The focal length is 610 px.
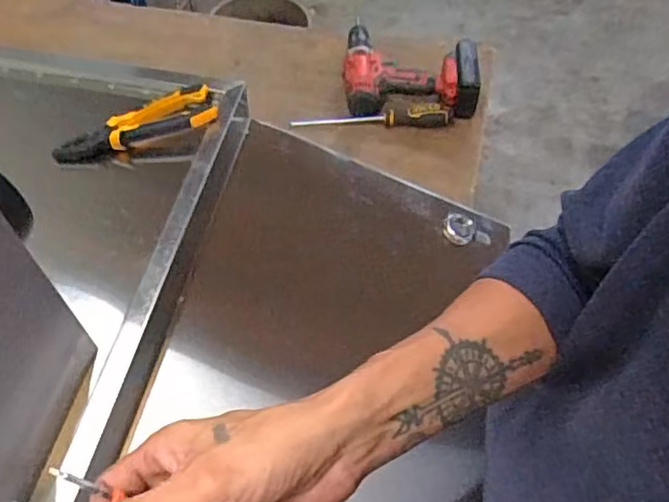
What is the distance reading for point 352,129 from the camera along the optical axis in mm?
961

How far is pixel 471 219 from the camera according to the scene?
2.384 feet

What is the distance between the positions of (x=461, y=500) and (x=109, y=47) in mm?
925

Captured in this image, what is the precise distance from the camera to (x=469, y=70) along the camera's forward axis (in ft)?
3.070

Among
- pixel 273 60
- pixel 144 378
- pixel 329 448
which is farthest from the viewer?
pixel 273 60

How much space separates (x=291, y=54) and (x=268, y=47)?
1.61 inches

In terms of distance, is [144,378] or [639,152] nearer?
[639,152]

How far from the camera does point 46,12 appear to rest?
3.486 feet

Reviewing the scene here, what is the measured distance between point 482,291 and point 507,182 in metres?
1.512

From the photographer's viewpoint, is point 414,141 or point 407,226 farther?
point 414,141

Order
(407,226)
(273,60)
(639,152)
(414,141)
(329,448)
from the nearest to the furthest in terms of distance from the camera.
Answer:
1. (329,448)
2. (639,152)
3. (407,226)
4. (414,141)
5. (273,60)

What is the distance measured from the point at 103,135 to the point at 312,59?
551 millimetres

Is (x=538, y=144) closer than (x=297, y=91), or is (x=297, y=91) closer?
(x=297, y=91)

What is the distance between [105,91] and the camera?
0.662 m

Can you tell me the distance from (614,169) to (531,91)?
1.781 m

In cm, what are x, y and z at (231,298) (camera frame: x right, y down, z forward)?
(-10.8, 5.0, 64.1)

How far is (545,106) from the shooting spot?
6.624ft

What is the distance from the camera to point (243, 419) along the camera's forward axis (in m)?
0.317

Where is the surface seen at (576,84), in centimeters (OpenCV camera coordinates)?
(80.0, -55.3, 207.2)

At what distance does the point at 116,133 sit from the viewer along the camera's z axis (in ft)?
1.947

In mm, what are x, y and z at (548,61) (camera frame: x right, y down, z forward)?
(728, -643, 2120)

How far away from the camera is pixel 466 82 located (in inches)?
36.75

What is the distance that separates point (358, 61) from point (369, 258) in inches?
16.48
